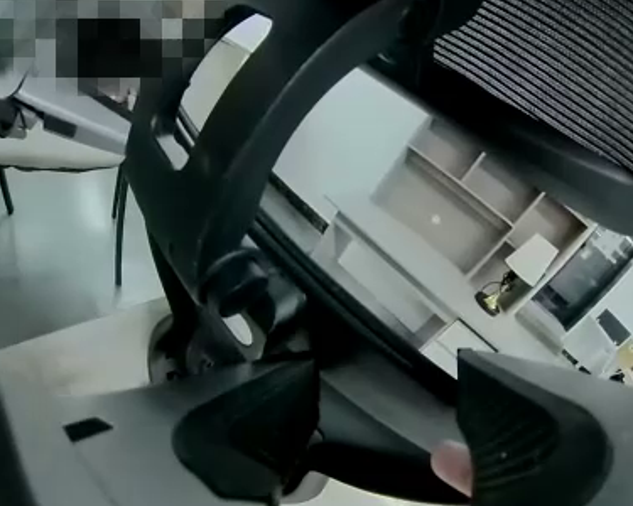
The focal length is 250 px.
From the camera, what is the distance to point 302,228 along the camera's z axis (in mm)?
1626

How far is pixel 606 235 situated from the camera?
2.14 meters

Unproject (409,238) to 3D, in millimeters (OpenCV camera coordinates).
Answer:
(426, -64, 1122)

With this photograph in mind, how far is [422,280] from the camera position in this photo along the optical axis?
860mm

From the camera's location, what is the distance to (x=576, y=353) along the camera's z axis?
252.1 cm

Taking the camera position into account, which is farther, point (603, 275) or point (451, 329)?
point (603, 275)

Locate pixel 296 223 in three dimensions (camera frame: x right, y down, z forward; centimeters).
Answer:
(-13.1, -18.5, 163.4)

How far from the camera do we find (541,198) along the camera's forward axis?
2.562ft

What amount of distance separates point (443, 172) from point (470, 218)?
25.6 centimetres

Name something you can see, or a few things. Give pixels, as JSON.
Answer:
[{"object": "black frame bar", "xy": [341, 451]}]

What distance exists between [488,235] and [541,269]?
0.31 metres

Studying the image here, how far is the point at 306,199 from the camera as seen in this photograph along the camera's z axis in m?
1.62

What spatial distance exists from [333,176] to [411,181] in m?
0.47

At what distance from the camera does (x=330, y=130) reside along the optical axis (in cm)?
140.1

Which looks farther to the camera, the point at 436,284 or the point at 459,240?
the point at 459,240

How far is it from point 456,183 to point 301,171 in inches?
37.54

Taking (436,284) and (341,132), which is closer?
(436,284)

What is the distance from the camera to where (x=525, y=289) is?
892 mm
